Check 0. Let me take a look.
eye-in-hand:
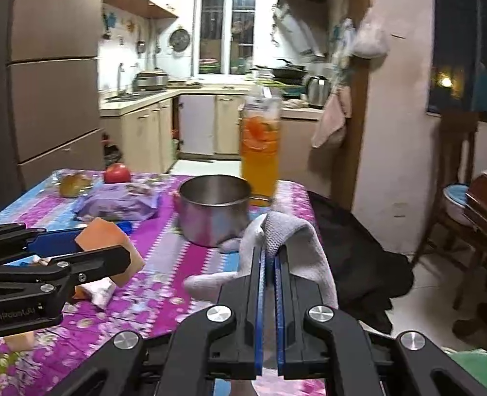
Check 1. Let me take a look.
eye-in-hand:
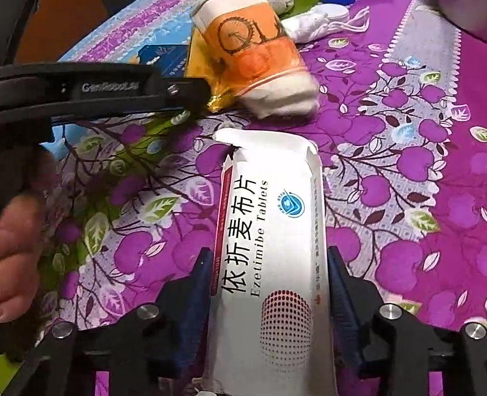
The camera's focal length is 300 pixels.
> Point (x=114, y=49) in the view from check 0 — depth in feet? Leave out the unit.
8
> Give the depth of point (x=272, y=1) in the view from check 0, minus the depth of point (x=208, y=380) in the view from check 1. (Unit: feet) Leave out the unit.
9
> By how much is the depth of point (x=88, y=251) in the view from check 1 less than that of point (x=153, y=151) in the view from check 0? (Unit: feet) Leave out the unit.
7
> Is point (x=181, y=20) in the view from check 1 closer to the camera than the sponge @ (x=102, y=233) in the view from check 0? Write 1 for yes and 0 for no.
0
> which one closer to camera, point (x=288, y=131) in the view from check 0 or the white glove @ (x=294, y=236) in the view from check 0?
white glove @ (x=294, y=236) in the view from check 0
